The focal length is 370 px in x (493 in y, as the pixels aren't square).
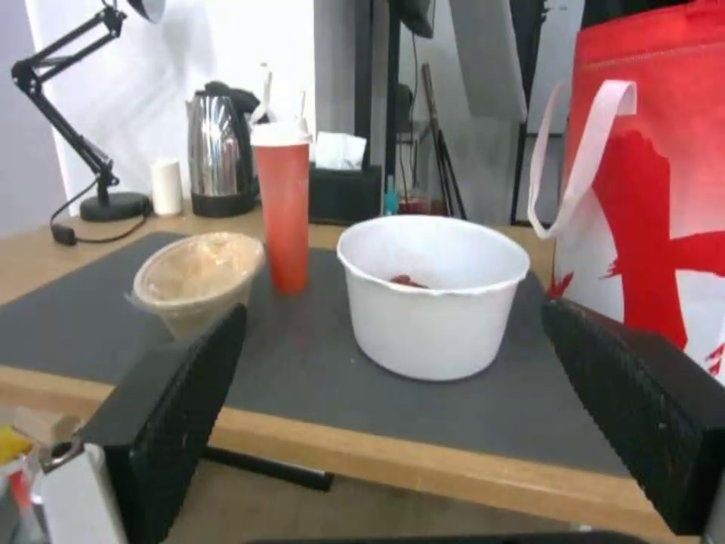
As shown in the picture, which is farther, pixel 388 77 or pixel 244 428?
pixel 388 77

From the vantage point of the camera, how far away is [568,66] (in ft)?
8.228

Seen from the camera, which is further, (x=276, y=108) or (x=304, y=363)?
(x=276, y=108)

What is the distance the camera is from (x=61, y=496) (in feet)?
0.197

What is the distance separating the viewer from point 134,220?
2.855ft

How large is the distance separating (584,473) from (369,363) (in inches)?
8.95

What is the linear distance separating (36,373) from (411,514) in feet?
3.680

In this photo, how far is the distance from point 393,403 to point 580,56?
325 mm

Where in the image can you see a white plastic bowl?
(432, 290)

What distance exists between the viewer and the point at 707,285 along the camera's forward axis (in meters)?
0.306

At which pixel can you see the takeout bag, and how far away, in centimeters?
(657,190), 32.0 centimeters

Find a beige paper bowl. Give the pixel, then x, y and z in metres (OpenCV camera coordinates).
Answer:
[198, 275], at (-0.240, 0.001, 0.530)

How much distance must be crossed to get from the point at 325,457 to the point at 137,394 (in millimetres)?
279

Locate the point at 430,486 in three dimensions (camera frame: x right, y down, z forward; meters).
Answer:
(0.059, 0.141, 0.325)

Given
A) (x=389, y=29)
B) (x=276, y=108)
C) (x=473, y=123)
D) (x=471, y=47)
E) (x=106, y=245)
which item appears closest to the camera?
(x=106, y=245)

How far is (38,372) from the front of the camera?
41.2 cm

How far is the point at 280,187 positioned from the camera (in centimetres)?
51.8

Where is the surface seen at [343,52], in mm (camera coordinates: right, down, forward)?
(-60, -476, 1041)

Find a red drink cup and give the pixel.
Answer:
[283, 204]

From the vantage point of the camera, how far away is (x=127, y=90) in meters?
1.029

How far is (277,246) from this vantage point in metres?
0.549
